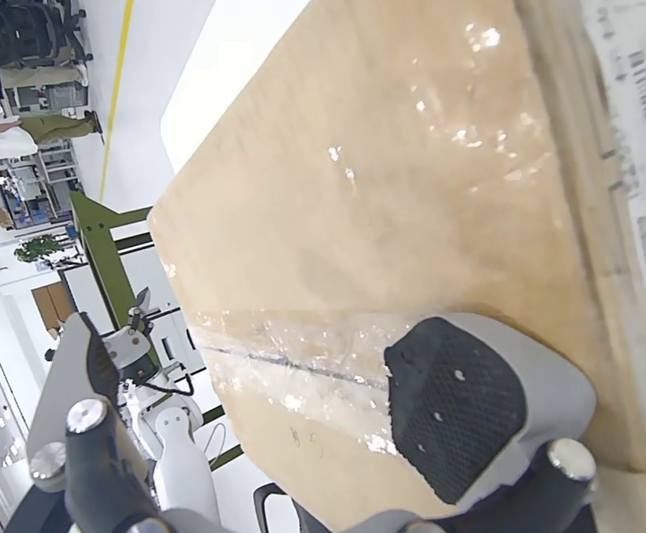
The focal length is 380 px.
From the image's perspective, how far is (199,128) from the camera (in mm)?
567

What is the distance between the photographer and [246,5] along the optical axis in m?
0.395

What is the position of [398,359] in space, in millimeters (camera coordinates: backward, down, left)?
(-95, 24, -18)

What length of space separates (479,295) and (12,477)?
7787 mm

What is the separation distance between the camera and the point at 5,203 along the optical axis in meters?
4.472

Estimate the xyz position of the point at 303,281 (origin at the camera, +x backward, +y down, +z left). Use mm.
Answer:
(-146, 6, 9)

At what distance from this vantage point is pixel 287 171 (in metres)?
0.128

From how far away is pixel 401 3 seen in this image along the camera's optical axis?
2.99 inches

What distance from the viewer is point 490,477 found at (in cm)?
7.4

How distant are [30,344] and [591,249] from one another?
23.203 feet

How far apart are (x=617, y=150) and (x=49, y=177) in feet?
19.729

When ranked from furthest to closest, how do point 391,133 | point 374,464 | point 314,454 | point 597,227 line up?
point 314,454
point 374,464
point 391,133
point 597,227

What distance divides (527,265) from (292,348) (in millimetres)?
123

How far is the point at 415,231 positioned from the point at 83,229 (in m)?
0.876

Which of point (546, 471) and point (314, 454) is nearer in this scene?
point (546, 471)

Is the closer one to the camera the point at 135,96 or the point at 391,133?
the point at 391,133

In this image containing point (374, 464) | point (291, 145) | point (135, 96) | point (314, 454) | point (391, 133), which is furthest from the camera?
point (135, 96)

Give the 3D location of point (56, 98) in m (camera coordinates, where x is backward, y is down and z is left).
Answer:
(-3.405, -1.601, 2.547)

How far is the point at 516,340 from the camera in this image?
7.7cm

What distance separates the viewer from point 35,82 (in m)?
3.129

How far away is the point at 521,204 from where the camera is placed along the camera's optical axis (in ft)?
0.235

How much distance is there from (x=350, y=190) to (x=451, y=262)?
0.116 ft

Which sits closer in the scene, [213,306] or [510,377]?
[510,377]
